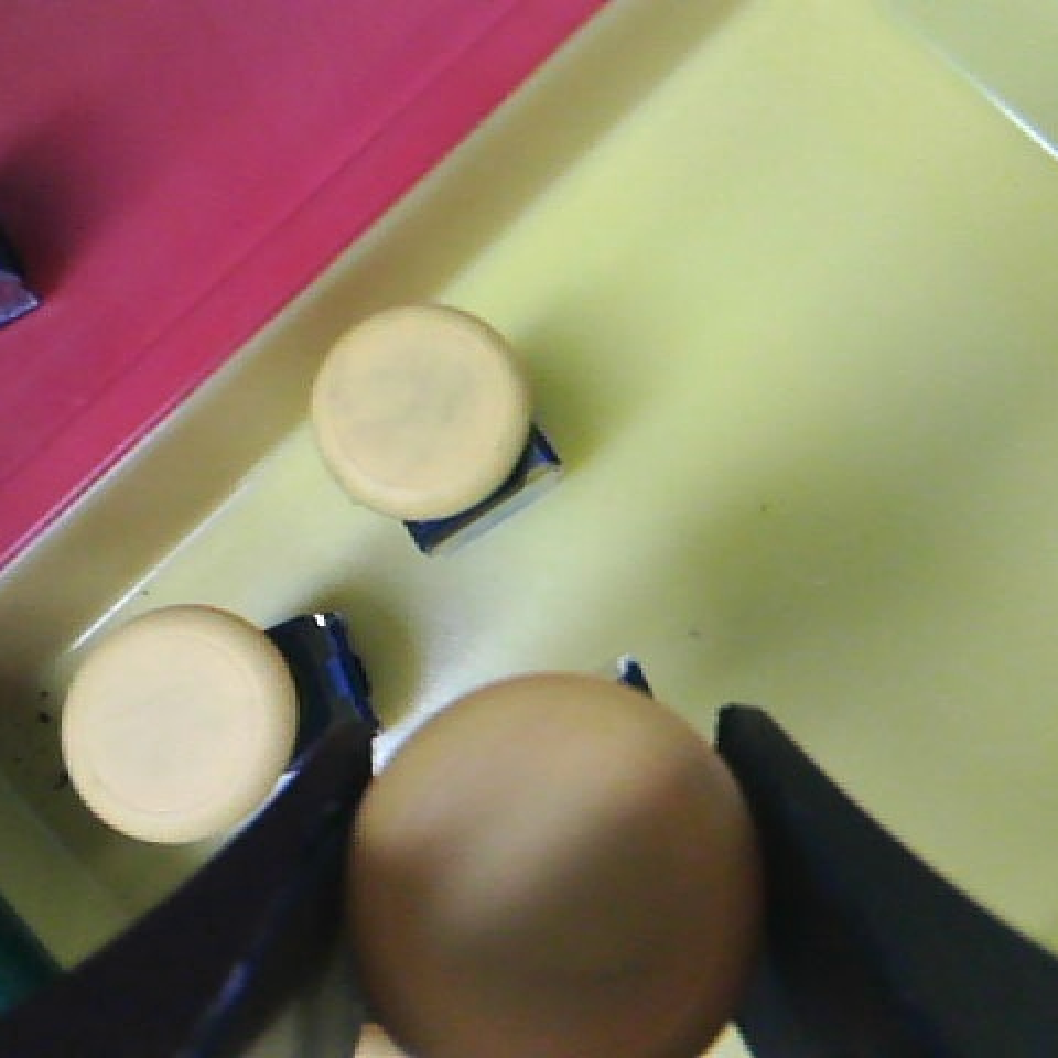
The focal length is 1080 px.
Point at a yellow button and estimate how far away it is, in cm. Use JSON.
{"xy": [422, 397], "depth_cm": 19.0}
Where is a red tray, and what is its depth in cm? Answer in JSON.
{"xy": [177, 155], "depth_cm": 28.1}
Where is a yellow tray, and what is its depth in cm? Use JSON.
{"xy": [867, 285], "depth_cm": 26.1}
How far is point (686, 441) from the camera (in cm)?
25.9
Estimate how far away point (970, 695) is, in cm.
24.4
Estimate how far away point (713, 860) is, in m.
0.087
